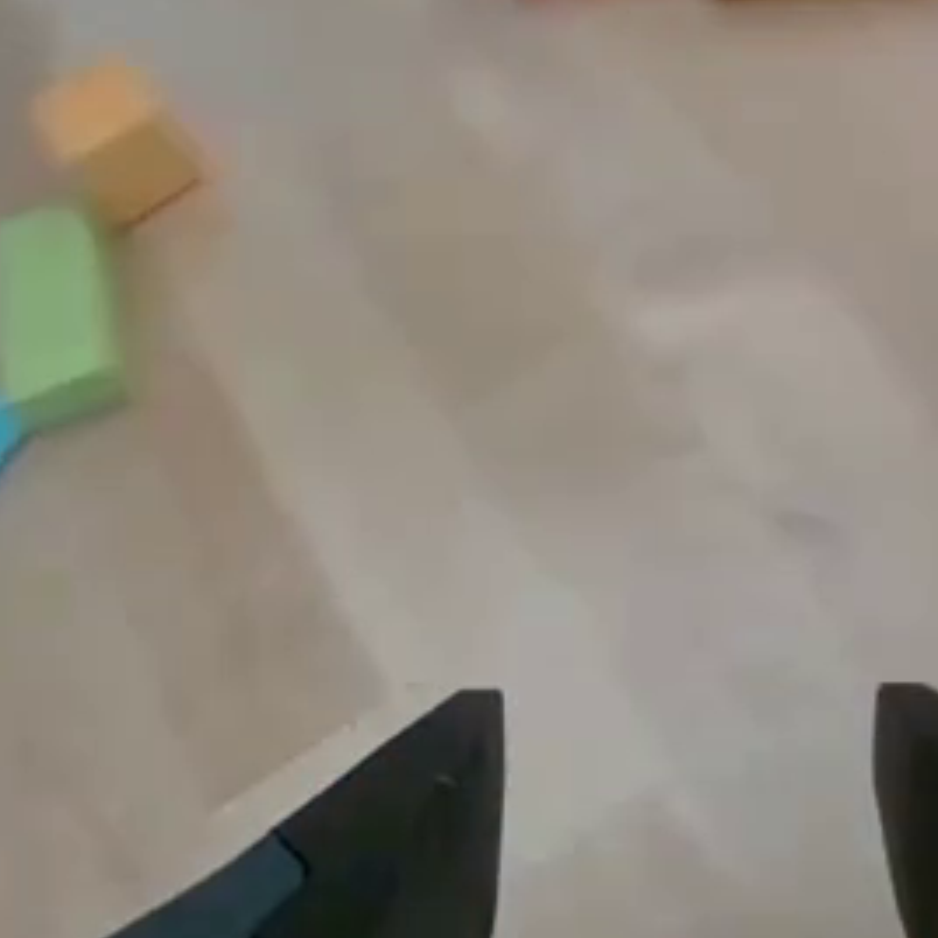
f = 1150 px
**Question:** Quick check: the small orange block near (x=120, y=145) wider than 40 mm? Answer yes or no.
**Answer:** No.

